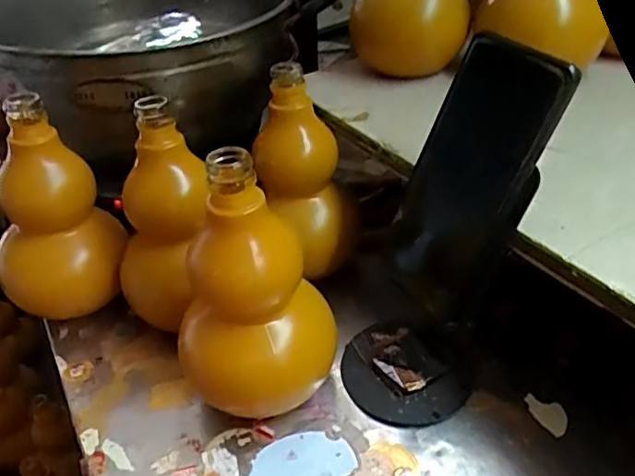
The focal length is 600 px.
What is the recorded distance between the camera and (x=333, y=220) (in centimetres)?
50.4

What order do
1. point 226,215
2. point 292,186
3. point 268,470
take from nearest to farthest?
1. point 226,215
2. point 268,470
3. point 292,186

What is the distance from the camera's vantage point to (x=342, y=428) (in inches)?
15.49

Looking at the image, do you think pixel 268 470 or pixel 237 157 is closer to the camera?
pixel 237 157

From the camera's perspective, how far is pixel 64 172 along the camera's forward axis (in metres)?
0.435

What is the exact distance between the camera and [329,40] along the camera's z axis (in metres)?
0.924

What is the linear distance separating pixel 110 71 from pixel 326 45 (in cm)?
52.7

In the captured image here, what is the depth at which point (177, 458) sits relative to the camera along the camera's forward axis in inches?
15.00

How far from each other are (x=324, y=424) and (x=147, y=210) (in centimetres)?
19.6

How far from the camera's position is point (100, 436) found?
0.398 m

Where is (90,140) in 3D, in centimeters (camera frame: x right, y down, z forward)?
(-19.8, -8.5, 51.9)

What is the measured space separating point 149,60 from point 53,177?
11.3 cm

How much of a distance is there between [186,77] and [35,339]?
0.761 metres

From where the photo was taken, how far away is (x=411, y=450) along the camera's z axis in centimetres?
37.9

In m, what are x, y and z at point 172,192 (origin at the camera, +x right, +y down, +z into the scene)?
(-0.102, -0.032, 0.418)

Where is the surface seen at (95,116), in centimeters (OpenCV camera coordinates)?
(-18.4, -10.1, 49.3)

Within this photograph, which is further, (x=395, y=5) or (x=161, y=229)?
(x=395, y=5)

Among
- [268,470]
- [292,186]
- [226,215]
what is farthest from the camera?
[292,186]

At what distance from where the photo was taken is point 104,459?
0.383 m

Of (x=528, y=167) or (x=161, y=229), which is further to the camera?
(x=161, y=229)

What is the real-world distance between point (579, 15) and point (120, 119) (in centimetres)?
37.3

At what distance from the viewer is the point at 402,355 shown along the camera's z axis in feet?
1.402
